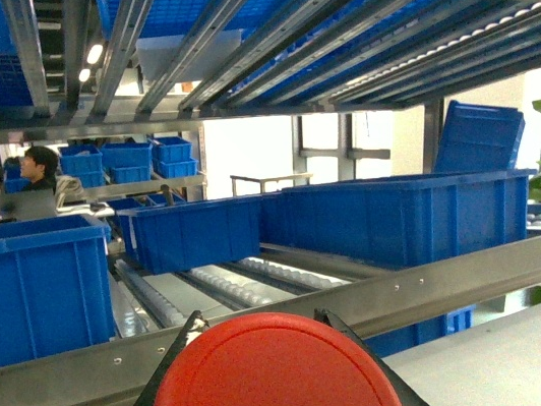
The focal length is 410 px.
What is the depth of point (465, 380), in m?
0.707
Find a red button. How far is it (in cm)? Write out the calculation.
Pixel: (273, 390)
Edges: (160, 390), (393, 390)
Size in pixels = 393 - 160 = 233 px
Real size ~ 3.6 cm
Distance = focal length * real size / size in pixels = 410 * 3.6 / 233 = 6.3 cm
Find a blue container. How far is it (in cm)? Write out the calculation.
Pixel: (182, 237)
Edges: (188, 204), (194, 267)
Size in pixels = sqrt((194 - 188)**2 + (267 - 204)**2) = 63 px
Real size ~ 16.7 cm
Distance = focal length * real size / size in pixels = 410 * 16.7 / 63 = 108.7 cm
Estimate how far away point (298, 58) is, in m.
1.009
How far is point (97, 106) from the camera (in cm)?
121.2
